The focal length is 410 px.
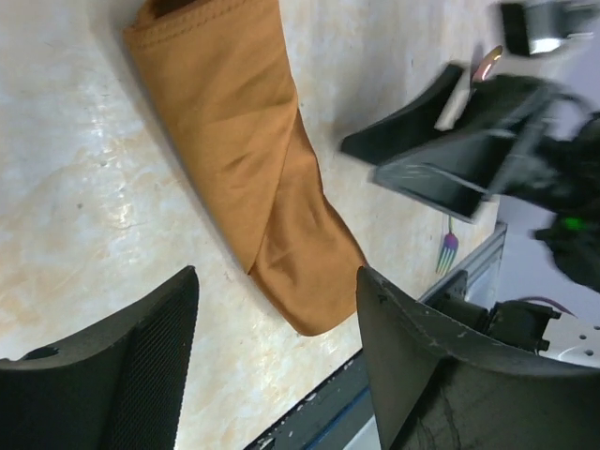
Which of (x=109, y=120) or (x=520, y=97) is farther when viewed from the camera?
(x=520, y=97)

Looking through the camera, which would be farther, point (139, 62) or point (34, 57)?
point (139, 62)

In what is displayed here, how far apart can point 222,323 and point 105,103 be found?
0.548ft

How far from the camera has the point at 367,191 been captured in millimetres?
395

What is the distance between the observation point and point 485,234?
737 millimetres

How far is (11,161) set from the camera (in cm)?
16.6

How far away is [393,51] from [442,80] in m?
0.063

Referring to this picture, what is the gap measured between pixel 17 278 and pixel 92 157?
6.6 cm

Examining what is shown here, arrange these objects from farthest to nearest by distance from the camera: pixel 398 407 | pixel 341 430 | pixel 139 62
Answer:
1. pixel 341 430
2. pixel 139 62
3. pixel 398 407

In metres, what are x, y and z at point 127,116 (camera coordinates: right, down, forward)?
(-0.087, -0.055, 0.200)

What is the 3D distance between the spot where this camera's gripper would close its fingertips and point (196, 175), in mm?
96

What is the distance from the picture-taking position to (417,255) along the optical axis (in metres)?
0.527

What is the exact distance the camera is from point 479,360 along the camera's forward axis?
6.9 cm

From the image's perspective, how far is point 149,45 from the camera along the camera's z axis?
17.4 cm

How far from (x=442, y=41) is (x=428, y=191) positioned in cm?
23.8

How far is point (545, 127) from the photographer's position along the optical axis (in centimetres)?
29.7

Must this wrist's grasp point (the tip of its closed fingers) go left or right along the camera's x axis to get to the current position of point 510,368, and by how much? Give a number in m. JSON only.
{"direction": "right", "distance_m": 0.039}

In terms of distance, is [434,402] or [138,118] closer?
[434,402]

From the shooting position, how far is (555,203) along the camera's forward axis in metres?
0.338

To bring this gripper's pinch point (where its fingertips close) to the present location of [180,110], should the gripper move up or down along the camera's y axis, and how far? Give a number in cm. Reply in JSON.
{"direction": "up", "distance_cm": 7.5}

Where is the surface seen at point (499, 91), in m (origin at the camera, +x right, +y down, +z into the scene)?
(0.140, -0.094, 0.292)

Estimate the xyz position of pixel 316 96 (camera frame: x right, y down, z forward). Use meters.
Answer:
(0.012, -0.097, 0.305)

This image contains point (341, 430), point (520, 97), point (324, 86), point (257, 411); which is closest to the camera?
point (520, 97)

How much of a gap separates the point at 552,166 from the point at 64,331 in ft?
1.141

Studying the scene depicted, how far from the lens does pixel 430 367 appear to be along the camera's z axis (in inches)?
3.09

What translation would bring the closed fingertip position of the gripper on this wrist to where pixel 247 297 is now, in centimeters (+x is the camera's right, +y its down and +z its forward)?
(-3.1, 3.5, 15.2)

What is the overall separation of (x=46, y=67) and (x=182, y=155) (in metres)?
0.072
